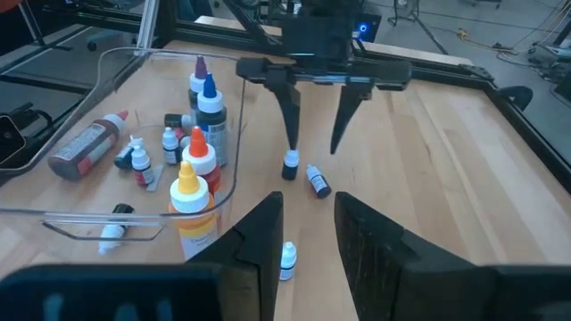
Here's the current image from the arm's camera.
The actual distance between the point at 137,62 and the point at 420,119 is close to 532 mm.
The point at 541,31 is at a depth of 3438 mm.
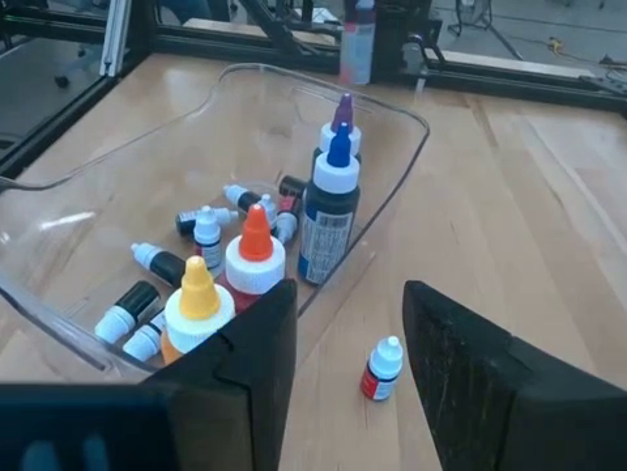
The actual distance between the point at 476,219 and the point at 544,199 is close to 95 mm.
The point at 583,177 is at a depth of 473 mm.
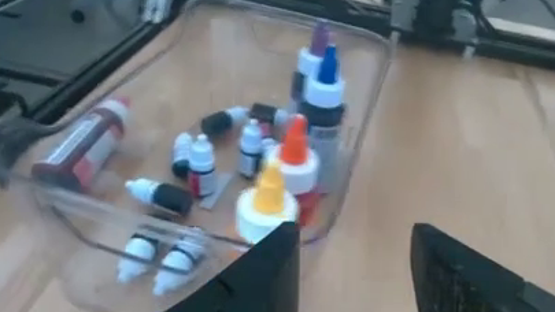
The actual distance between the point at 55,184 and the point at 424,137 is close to 324 mm.
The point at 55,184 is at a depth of 316 mm.
